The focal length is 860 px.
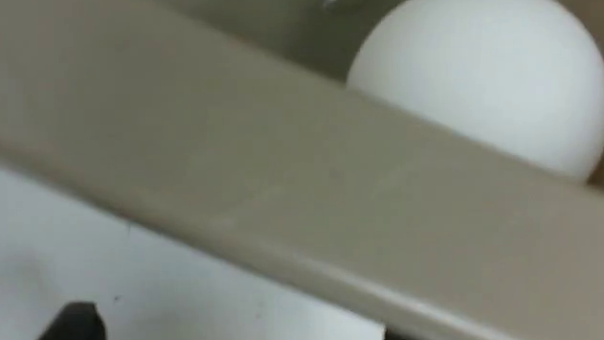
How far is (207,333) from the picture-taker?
5.54 inches

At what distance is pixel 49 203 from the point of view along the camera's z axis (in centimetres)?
13.9

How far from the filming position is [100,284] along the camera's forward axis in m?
0.138

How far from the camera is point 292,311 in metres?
0.145

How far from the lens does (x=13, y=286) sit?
13.4 cm
